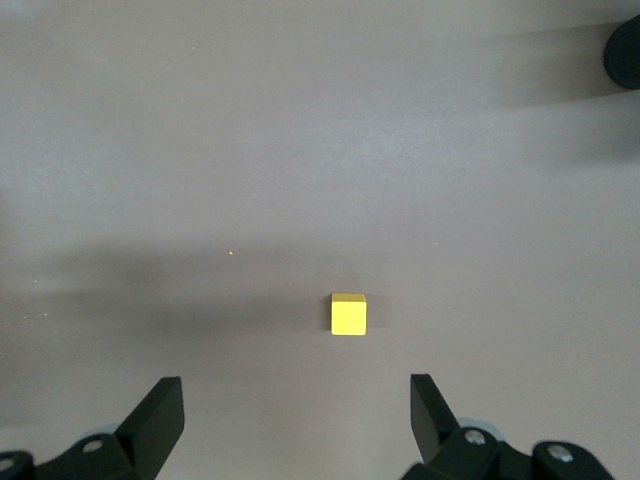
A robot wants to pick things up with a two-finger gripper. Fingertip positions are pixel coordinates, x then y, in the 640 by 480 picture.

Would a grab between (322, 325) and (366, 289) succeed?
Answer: Yes

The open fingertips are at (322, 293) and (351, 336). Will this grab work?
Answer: Yes

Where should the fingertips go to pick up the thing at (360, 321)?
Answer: [[326, 311], [370, 311]]

